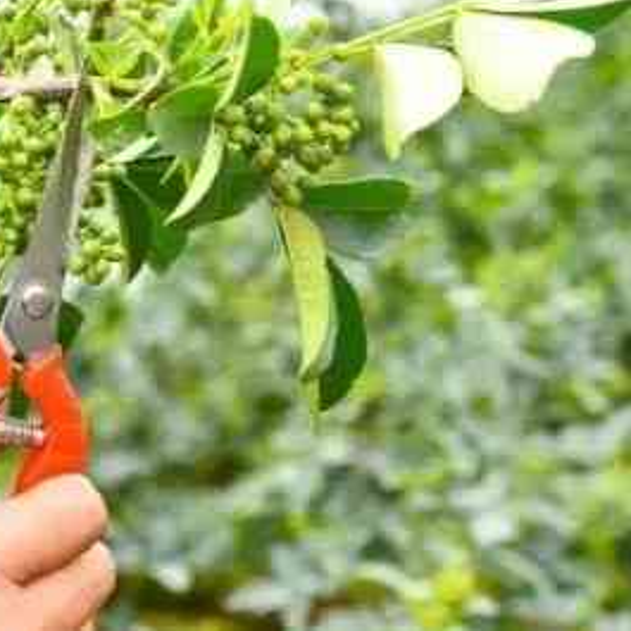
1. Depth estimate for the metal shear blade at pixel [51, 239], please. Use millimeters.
Around 926 mm.
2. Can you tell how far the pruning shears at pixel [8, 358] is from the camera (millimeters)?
About 946 mm.
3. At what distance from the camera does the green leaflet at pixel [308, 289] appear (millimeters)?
Roughly 891 mm.
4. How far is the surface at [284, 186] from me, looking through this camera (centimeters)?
Approximately 89.7 cm.
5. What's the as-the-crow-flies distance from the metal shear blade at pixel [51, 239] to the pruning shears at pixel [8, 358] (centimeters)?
4.4 cm or so.
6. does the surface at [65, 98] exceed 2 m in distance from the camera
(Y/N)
N
